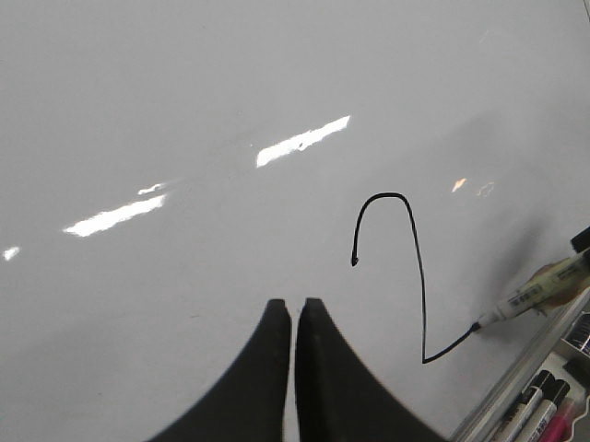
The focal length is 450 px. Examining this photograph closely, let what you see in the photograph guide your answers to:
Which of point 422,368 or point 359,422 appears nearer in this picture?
point 359,422

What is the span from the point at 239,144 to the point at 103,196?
72 millimetres

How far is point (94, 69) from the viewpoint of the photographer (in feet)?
0.646

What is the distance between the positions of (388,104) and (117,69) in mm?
173

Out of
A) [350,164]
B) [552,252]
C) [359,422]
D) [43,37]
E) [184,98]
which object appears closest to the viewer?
[359,422]

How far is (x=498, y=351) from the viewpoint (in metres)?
0.342

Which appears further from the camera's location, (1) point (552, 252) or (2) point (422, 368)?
(1) point (552, 252)

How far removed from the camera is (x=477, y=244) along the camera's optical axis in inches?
13.32

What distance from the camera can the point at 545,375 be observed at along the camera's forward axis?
0.519 metres

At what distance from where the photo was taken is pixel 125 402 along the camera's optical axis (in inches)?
7.30

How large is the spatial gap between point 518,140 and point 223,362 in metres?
0.313

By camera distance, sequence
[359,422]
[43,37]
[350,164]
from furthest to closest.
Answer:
[350,164] → [43,37] → [359,422]

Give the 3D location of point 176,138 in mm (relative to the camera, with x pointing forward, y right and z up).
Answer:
(215, -56, 30)

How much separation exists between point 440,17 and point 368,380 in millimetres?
328

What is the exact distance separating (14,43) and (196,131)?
0.261ft

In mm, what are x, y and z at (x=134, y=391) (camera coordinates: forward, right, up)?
(188, -66, -78)

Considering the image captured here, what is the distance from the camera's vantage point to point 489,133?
0.365 m

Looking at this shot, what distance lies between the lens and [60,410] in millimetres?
172

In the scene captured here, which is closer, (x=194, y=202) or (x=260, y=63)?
(x=194, y=202)

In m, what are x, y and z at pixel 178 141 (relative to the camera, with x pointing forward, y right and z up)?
(0.215, -0.055, 0.029)

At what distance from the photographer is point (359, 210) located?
0.272 metres

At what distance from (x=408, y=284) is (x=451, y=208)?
2.76 inches

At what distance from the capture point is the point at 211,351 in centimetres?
20.8
